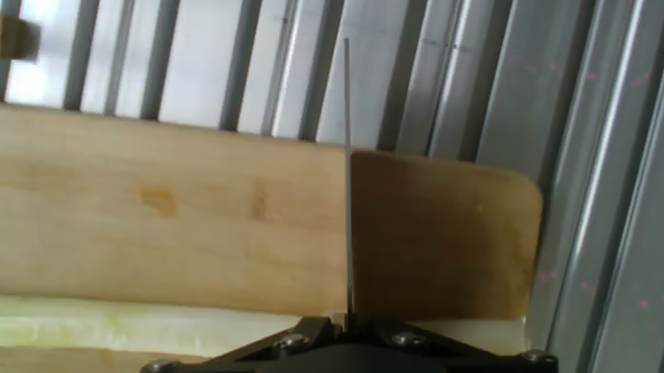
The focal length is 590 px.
So how far away from us is the spot at pixel (569, 251) in this picture? Roughly is fine. Say it as you would aloud.
twenty-eight centimetres
I want to know how far the spot at pixel (537, 33) is from the camera. Roughly is fine. Say it as you would aloud.
twenty-eight centimetres
how far away is the spot at pixel (422, 241) from the camera in this shot
Roughly is fine. Say it as you would aloud.
twenty-eight centimetres
How far is the spot at pixel (602, 79) from where the picture was taken? Roughly is fine. Say it as you would aloud.
twenty-eight centimetres
i need the depth for the spot at pixel (329, 85)
Roughly is fine. Say it as you would aloud.
twenty-nine centimetres
What is the direct line distance between the spot at pixel (547, 108) and the spot at pixel (569, 251)? Roughly is fine. Say it as you would aloud.
seven centimetres
